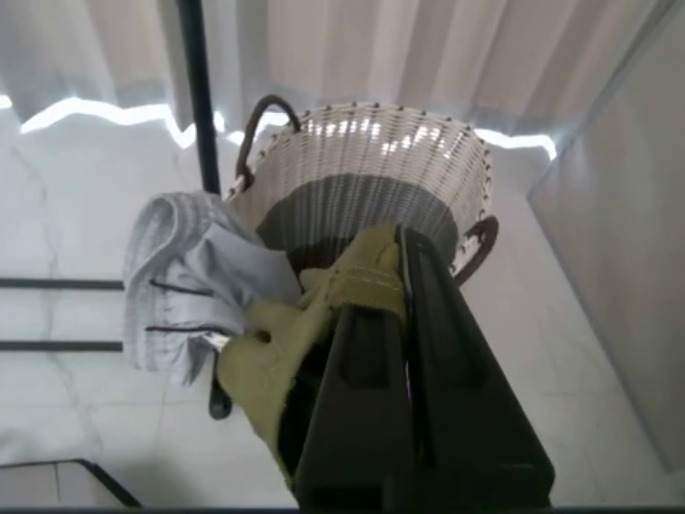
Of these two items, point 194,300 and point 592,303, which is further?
point 592,303

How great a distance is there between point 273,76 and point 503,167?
0.721m

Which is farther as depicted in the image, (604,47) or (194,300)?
(604,47)

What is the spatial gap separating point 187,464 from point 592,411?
78.6 centimetres

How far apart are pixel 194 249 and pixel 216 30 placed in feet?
2.789

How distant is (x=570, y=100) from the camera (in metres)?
1.292

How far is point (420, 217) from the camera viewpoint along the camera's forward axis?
879 millimetres

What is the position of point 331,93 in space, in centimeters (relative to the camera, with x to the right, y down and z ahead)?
(-2.8, -45.5, 129.0)

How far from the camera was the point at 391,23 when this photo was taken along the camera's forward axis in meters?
1.132

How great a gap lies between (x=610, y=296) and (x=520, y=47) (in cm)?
66.3

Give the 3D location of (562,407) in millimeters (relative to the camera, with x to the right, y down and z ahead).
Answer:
(450, 307, 922)

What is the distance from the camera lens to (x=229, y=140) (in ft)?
4.310

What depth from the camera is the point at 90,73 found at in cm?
121.7

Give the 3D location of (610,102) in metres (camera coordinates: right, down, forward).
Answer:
(0.640, -0.370, 1.078)

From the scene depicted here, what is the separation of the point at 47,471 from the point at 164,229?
0.317m

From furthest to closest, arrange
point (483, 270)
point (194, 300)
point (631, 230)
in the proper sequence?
point (483, 270)
point (631, 230)
point (194, 300)

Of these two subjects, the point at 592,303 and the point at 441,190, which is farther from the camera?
the point at 592,303

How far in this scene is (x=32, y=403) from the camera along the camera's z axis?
83.1cm

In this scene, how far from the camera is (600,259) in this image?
105.4 centimetres

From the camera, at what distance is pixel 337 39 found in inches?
45.92

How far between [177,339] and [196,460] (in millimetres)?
417

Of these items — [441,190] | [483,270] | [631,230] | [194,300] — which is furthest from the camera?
[483,270]

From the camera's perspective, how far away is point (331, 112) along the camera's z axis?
715mm
